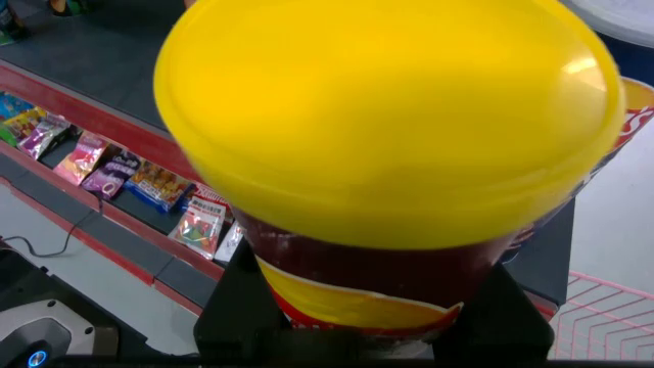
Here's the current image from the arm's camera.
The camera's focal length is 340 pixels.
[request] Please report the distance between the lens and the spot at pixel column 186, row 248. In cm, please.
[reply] Depth: 77.6 cm.
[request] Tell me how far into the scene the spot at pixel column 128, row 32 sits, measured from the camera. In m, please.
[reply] Approximately 0.567 m.
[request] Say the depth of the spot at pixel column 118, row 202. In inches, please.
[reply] Somewhere near 33.7 in.
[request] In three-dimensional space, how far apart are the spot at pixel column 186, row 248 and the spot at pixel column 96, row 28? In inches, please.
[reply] Roughly 18.5 in in a straight line.
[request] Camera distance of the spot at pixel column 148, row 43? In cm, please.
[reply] Depth: 53.9 cm.
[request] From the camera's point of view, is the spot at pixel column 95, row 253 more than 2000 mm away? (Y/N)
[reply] N.
